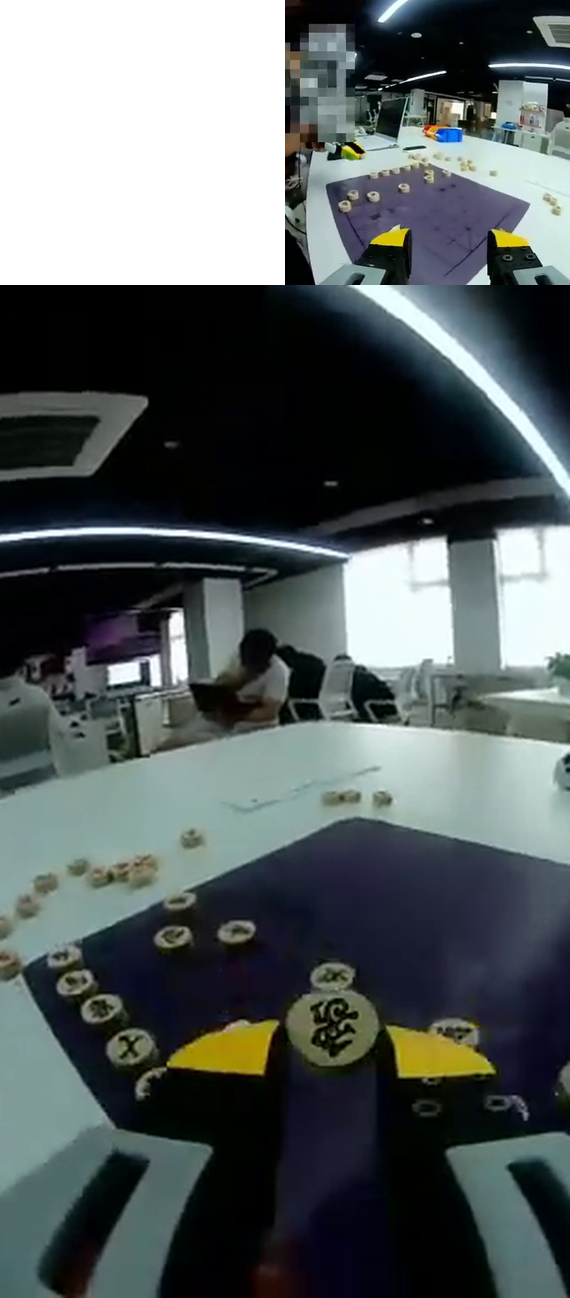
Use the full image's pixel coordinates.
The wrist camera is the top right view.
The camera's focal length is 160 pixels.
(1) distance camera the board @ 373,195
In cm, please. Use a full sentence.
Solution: Along the camera's viewing axis, the board @ 373,195 is 32.0 centimetres out.
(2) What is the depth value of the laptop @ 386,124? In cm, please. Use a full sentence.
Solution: The laptop @ 386,124 sits 93.0 centimetres from the camera.
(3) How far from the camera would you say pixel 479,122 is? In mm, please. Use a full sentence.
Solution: Pixel 479,122 has a depth from the camera of 5063 millimetres.
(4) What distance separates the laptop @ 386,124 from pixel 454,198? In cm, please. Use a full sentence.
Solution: distance from the laptop @ 386,124 to pixel 454,198 is roughly 71.3 centimetres
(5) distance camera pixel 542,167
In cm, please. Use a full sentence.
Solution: From the viewpoint of this photo, pixel 542,167 is 56.4 centimetres away.
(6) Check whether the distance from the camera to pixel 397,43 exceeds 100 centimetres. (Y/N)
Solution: Y
